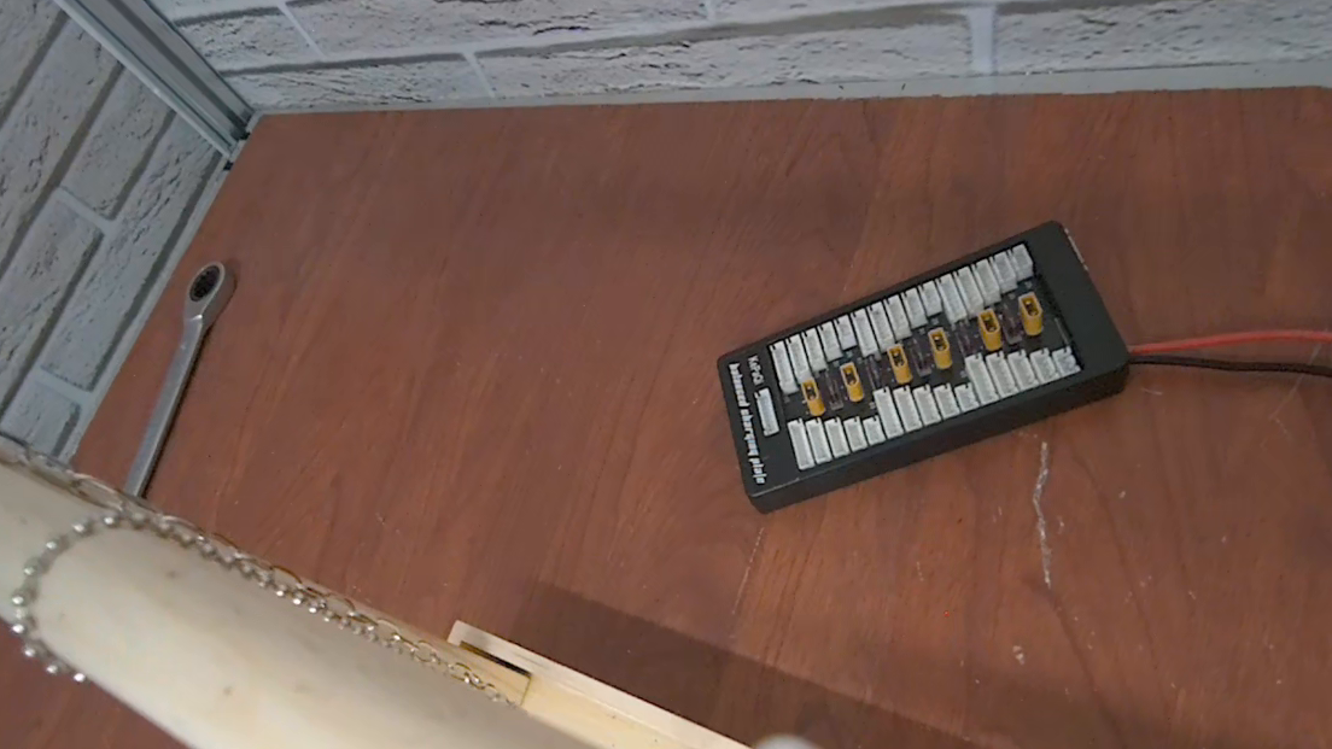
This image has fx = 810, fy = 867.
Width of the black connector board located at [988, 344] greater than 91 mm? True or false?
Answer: False.
